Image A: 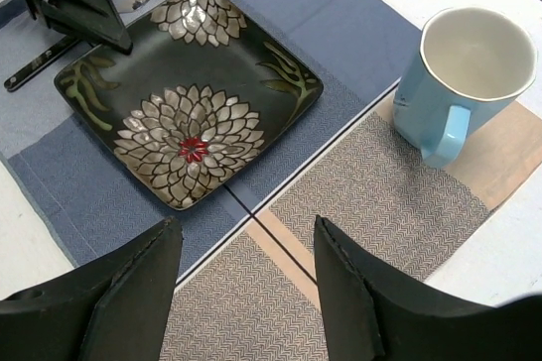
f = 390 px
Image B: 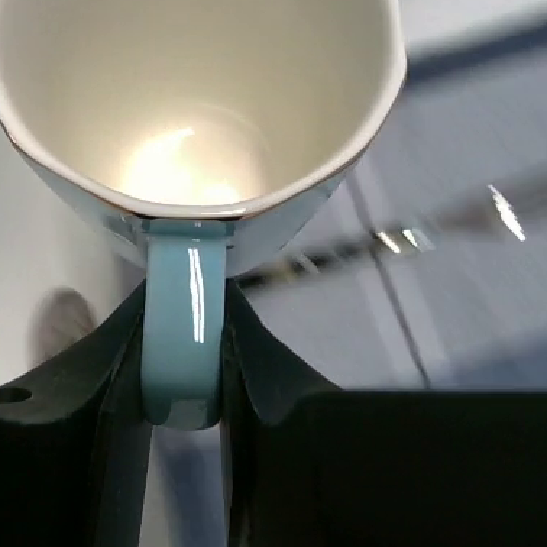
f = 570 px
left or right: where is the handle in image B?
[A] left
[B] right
A
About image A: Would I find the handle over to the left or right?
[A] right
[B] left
A
